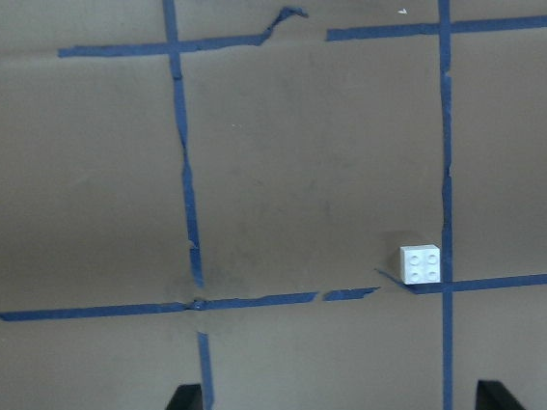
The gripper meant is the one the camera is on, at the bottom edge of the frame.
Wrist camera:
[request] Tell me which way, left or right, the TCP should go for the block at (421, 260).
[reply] Right.
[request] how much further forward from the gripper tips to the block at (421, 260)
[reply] 9.8 inches.
